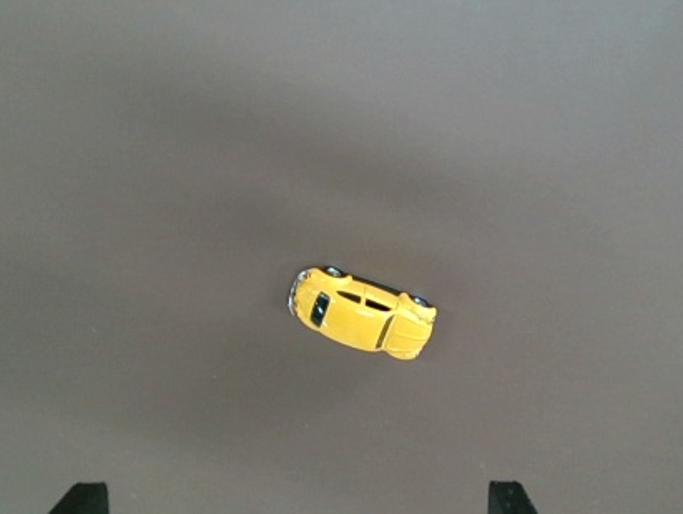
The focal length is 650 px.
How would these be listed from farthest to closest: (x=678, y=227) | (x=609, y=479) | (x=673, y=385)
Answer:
(x=609, y=479) > (x=673, y=385) > (x=678, y=227)

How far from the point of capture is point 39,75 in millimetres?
445

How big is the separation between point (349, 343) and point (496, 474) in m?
0.191

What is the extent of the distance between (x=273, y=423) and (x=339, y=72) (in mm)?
290

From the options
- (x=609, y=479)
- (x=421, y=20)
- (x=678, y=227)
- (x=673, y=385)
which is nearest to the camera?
(x=421, y=20)

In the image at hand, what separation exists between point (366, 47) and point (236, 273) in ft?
0.629

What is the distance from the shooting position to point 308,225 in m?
0.476

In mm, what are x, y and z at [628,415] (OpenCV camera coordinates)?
(233, 128, 520)

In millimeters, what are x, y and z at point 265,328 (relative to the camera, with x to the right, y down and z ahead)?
(-60, 56, 509)

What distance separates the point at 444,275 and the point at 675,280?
6.73 inches

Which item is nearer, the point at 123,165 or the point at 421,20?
the point at 421,20

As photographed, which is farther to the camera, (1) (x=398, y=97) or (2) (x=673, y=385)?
(2) (x=673, y=385)

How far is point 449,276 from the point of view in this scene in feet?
1.590

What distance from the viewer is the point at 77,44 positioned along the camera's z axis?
0.436 m

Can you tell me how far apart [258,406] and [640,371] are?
12.11 inches

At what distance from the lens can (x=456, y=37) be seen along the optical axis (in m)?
0.423

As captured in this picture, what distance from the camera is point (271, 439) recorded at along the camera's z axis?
0.546 metres

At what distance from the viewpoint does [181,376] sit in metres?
0.528

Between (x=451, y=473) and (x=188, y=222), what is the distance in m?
0.303

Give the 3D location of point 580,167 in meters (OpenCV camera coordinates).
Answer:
(0.168, -0.063, 0.450)

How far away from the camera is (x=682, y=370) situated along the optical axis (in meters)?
0.503

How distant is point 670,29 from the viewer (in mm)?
414

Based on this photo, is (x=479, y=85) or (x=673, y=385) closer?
(x=479, y=85)
